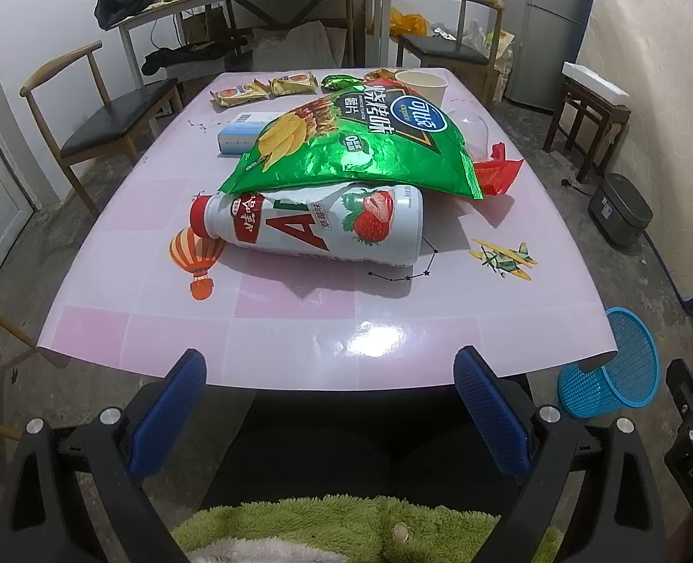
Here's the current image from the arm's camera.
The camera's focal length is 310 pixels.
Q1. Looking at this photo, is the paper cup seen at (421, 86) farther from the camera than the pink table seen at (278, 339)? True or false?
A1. true

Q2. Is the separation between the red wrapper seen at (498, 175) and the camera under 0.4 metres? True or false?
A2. true

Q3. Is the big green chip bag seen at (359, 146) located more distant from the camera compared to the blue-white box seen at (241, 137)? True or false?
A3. false

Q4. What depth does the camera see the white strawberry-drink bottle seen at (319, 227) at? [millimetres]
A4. That's 220 millimetres.

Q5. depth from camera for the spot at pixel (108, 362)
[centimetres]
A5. Depth: 20.0 centimetres.

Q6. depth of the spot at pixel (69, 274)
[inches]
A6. Looks like 9.7 inches.

